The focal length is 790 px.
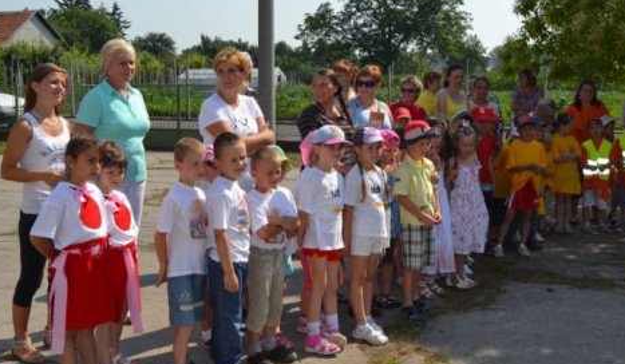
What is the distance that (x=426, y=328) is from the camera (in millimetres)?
5832

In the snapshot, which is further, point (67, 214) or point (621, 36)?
point (621, 36)

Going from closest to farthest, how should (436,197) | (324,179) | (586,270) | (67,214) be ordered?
(67,214)
(324,179)
(436,197)
(586,270)

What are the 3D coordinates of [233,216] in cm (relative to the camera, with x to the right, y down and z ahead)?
(-46, 20, 461)

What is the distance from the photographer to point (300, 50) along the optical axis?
7357 centimetres

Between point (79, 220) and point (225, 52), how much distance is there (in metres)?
1.62

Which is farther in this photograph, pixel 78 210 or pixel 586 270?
pixel 586 270

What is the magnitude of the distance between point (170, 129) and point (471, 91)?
1152 cm

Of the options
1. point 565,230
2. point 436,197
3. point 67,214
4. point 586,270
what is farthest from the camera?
point 565,230

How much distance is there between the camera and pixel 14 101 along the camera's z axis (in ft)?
76.3

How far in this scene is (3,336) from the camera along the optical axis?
5.61 m

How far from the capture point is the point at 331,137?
5.20m

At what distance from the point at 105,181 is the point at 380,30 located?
69.9m

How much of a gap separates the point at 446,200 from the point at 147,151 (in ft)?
43.5

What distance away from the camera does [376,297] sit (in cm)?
636

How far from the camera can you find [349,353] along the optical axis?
5.29 metres

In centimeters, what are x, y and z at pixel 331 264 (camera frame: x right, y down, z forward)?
(13, 56, 535)

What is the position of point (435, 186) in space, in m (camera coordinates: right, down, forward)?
(0.99, 0.04, 6.30)

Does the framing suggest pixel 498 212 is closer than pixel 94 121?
No

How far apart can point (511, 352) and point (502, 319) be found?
0.77 meters

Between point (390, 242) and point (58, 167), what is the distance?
8.09 feet

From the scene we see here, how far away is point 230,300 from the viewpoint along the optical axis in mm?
4630

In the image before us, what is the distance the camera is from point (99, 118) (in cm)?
513
